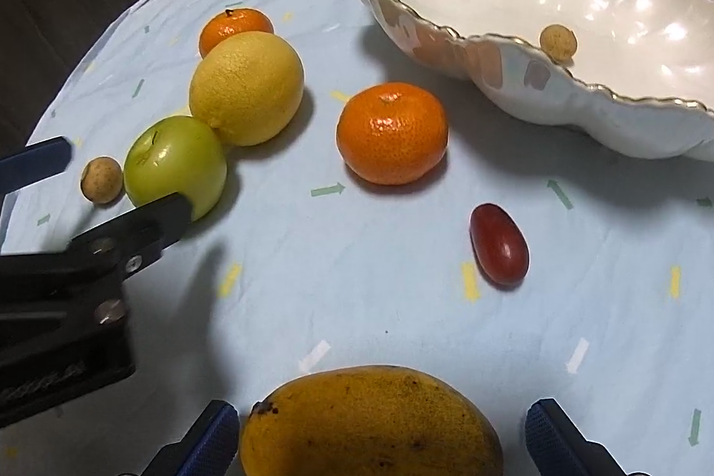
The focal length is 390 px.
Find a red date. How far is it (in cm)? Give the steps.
Position in the image: (499, 244)
Edges: (474, 254), (522, 235)
Size in the image = √((522 - 474)² + (254 - 235)²) = 52 px
Real size ≈ 1.9 cm
Distance = focal length · real size / size in the image = 390 · 1.9 / 52 = 14.2 cm
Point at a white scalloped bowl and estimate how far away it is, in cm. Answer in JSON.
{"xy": [665, 75], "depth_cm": 17.5}
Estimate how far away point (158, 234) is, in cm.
10.6
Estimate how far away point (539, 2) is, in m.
0.210
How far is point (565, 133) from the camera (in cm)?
16.5
